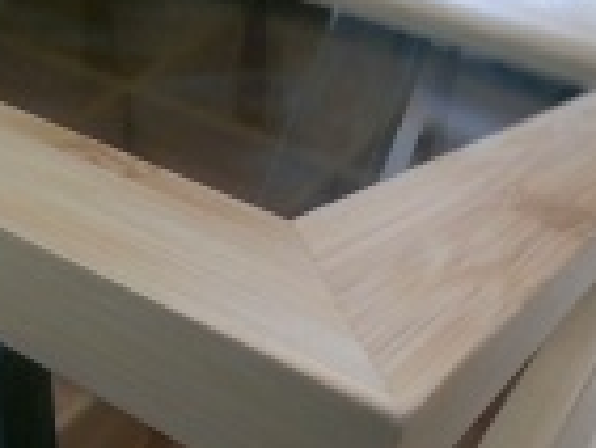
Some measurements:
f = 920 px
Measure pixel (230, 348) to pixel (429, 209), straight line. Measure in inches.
roughly 1.6 in
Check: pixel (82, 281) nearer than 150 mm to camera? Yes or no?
yes
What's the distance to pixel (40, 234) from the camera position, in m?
roughly 0.078 m
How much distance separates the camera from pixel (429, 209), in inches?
roughly 4.0 in
